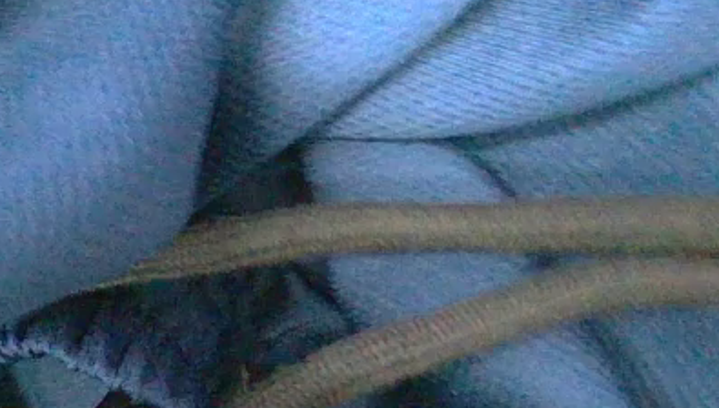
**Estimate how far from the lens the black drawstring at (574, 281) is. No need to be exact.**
It's about 11 centimeters away.

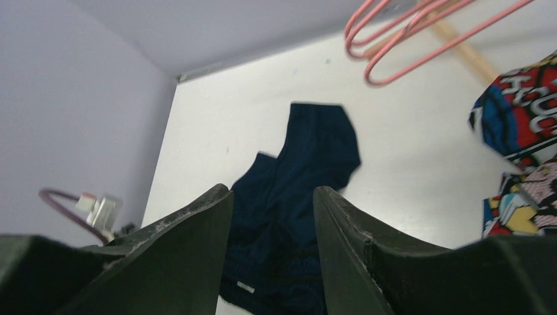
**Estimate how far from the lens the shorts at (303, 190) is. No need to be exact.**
It's about 53 centimeters away.

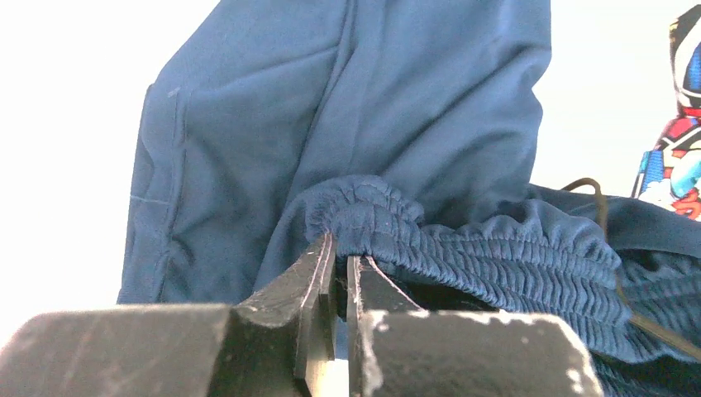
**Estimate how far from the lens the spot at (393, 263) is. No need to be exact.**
It's about 15 centimeters away.

